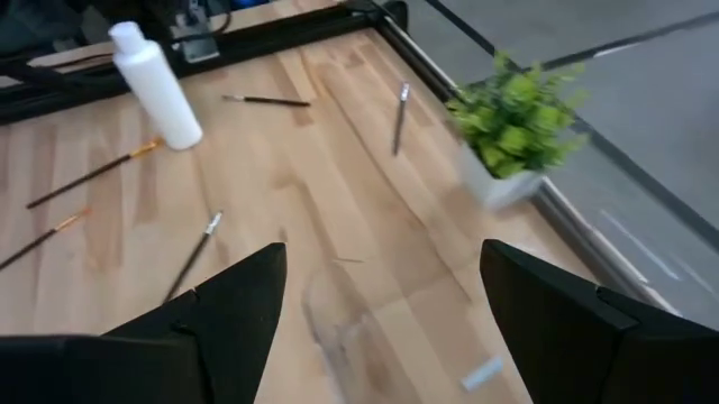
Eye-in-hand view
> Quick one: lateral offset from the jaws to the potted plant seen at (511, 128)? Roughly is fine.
Estimate: 12 centimetres right.
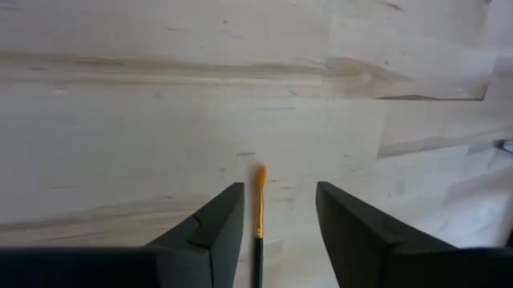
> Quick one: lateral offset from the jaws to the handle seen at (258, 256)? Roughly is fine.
Estimate: 1 centimetre left.
